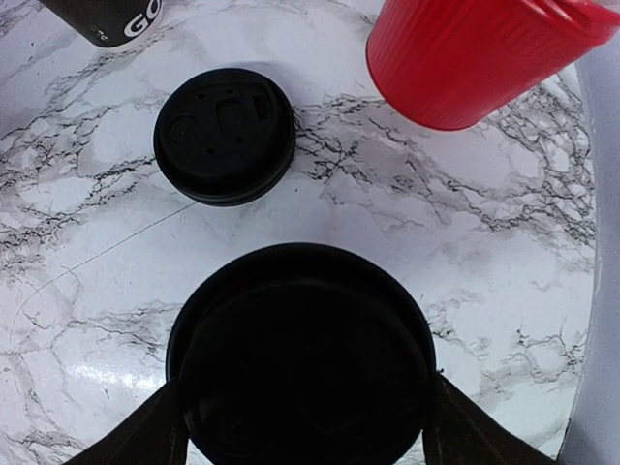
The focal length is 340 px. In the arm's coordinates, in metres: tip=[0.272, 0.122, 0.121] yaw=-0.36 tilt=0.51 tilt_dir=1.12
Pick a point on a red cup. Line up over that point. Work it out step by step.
Red cup: at (450, 60)
Going straight down, the gripper lands at: (305, 399)
Offset right in the picture ≈ 0.073 m
Offset up in the picture ≈ 0.134 m
Picture right, in the arm's axes = (cos(yaw), sin(yaw)) = (cos(-0.36), sin(-0.36)) = (0.936, -0.352)
Picture up, in the arm's axes = (-sin(yaw), cos(yaw)) = (0.352, 0.936)
Move = offset right × picture right + offset up × picture up = 0.073 × (0.936, -0.352) + 0.134 × (0.352, 0.936) = (0.115, 0.100) m
Target = tip + move = (0.272, 0.122) + (0.115, 0.100) = (0.387, 0.222) m
Distance to move = √(0.115² + 0.100²) = 0.152 m
Already lined up (within 0.02 m)? 0.152 ≥ 0.02, so no
